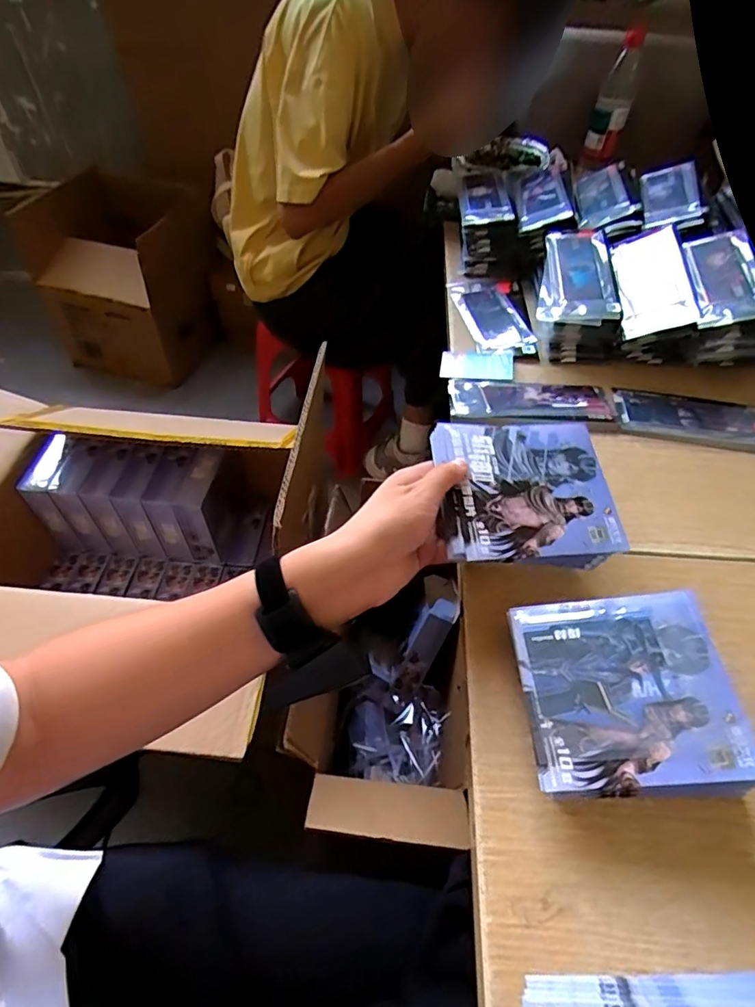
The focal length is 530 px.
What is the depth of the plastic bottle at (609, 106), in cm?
95.6
